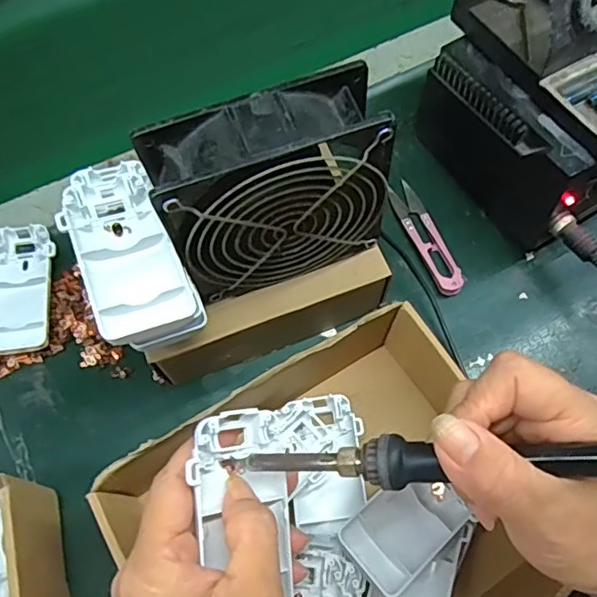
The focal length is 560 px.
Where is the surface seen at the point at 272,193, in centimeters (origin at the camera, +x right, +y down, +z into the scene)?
(-1.3, -5.2, 28.1)

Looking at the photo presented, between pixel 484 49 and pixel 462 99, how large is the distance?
0.035 meters

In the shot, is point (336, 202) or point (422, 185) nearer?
point (336, 202)

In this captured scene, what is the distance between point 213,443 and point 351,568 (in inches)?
4.59

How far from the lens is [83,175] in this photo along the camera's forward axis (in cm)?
31.9

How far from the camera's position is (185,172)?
275 mm

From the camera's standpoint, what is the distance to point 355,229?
0.341 metres

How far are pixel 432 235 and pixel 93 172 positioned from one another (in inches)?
9.60

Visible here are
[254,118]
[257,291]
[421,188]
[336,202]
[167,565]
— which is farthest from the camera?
[421,188]

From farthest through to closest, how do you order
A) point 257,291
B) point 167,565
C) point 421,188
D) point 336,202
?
point 421,188 > point 257,291 > point 336,202 > point 167,565

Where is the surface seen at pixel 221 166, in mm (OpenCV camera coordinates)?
(-35, -60, 262)

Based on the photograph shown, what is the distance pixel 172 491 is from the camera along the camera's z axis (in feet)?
0.784

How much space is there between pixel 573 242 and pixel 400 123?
0.591ft

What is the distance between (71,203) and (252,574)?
0.202 m

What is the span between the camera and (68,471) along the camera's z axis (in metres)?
0.366

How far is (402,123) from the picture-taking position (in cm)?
48.5

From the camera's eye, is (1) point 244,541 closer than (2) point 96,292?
Yes

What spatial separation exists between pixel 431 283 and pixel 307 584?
224 millimetres

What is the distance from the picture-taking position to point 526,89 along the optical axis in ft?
1.233

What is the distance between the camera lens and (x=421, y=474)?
0.736ft

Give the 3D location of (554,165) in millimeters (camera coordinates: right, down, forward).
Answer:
(161, -83, 352)

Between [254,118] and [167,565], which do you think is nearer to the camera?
[167,565]

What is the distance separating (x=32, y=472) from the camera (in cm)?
36.7
